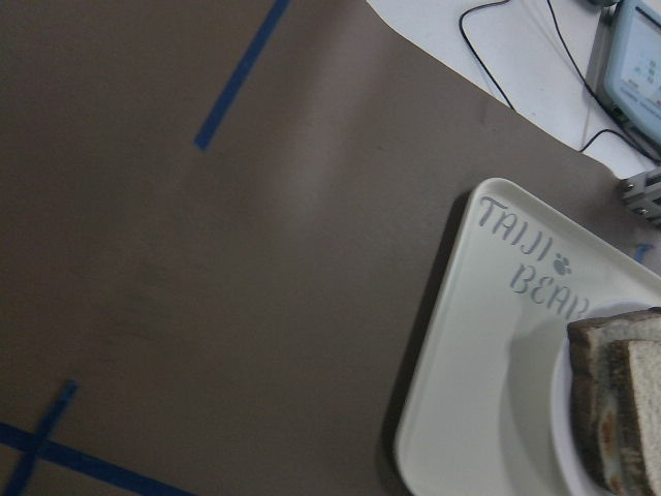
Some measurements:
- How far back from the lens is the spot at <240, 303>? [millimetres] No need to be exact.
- approx. 321 millimeters
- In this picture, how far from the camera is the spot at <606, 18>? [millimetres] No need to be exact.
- approx. 724 millimeters
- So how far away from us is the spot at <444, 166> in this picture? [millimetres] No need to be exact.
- approx. 408 millimeters
